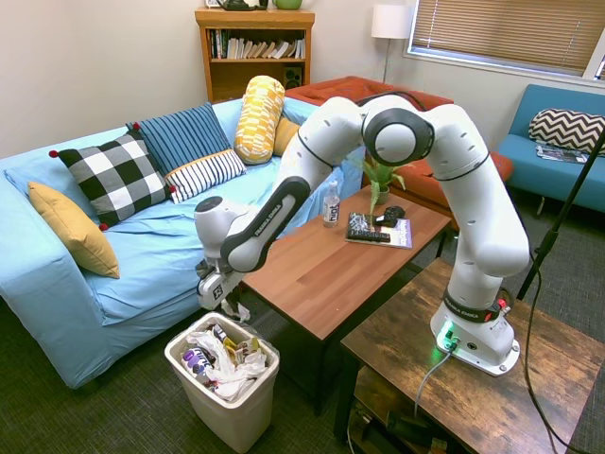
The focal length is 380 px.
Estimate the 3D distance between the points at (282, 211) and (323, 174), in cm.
11.3
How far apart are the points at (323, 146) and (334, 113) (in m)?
0.064
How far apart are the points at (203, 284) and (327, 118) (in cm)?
48.1
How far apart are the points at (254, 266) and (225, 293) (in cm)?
19.9
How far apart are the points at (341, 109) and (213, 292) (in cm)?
52.3
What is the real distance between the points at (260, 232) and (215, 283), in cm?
22.7
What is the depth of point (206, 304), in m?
0.923
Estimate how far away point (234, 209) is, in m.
0.867
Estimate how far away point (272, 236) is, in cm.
78.5
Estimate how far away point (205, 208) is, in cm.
85.1
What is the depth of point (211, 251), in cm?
89.9
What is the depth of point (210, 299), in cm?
91.5
